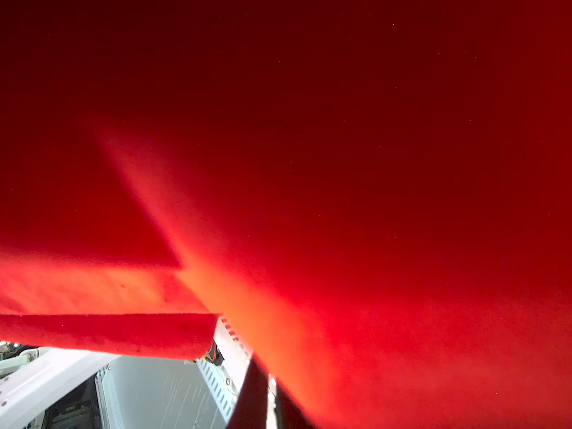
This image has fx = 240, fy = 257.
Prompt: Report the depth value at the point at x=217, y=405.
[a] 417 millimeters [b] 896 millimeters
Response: [a] 417 millimeters

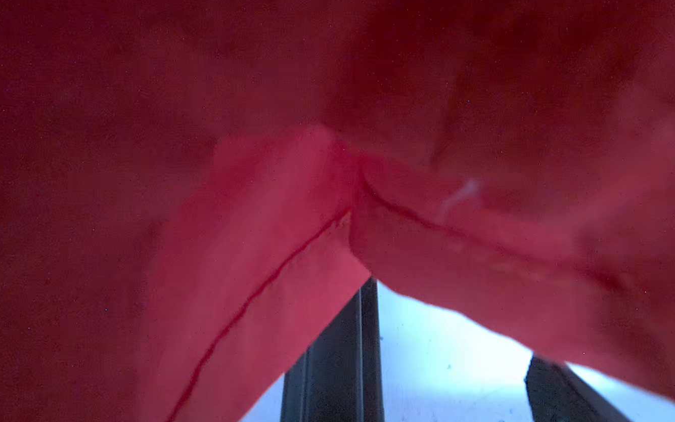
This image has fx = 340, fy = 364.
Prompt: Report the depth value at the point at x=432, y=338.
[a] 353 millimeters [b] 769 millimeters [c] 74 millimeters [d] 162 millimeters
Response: [d] 162 millimeters

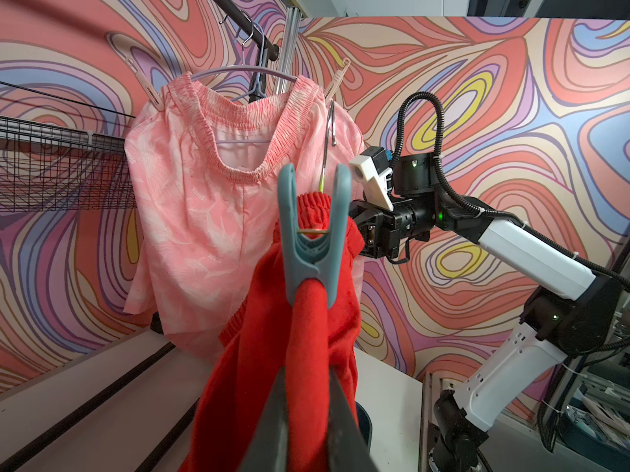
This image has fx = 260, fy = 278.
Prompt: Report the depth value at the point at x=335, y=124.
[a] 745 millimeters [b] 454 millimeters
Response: [b] 454 millimeters

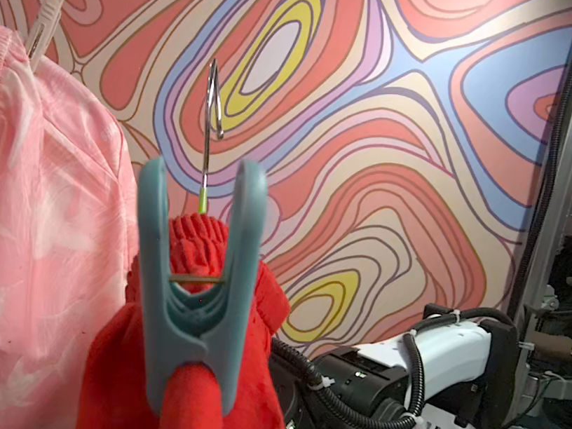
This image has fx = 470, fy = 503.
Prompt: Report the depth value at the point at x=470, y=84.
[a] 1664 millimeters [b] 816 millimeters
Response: [b] 816 millimeters

